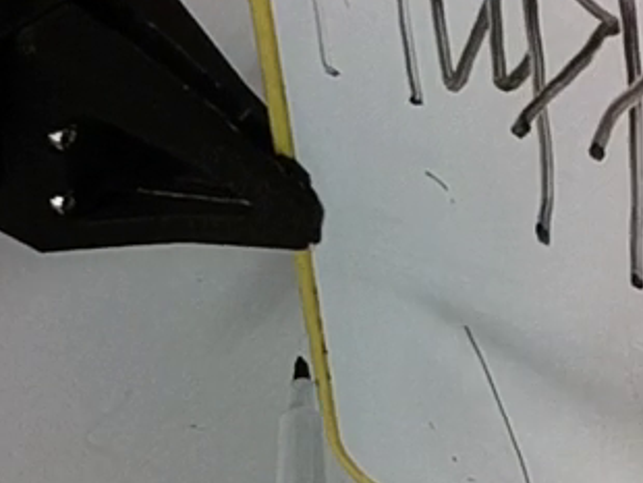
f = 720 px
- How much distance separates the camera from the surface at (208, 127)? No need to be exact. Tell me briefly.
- 16 cm or so.
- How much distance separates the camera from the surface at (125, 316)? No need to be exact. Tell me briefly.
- 33 cm or so.
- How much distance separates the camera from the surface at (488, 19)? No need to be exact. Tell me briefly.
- 11 cm or so.
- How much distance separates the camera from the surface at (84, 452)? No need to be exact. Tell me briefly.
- 29 cm or so.
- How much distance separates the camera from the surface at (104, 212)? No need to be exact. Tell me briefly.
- 18 cm or so.
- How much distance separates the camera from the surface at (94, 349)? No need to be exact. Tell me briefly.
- 33 cm or so.
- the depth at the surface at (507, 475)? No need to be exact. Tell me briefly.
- 17 cm.
